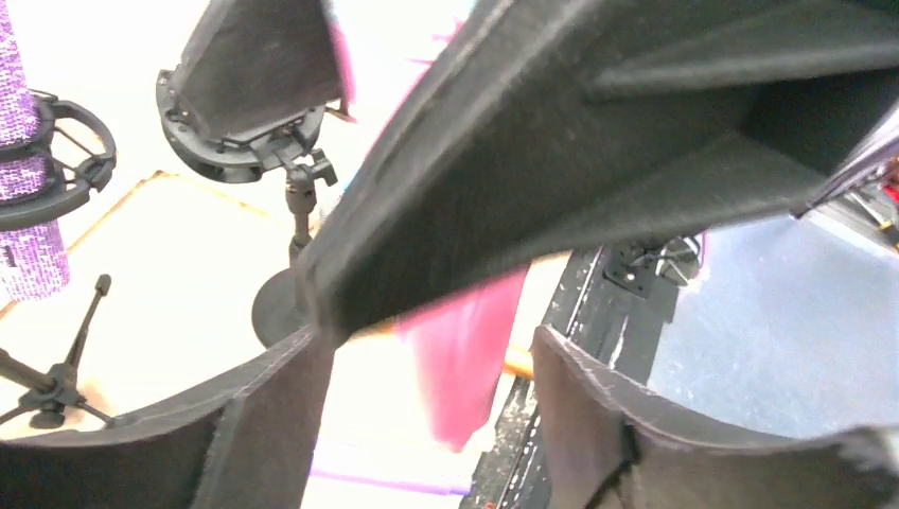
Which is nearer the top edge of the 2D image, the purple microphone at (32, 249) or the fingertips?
the purple microphone at (32, 249)

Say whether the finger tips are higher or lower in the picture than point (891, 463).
higher

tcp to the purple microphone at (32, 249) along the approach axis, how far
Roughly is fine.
9 centimetres

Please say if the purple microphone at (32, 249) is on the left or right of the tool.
left

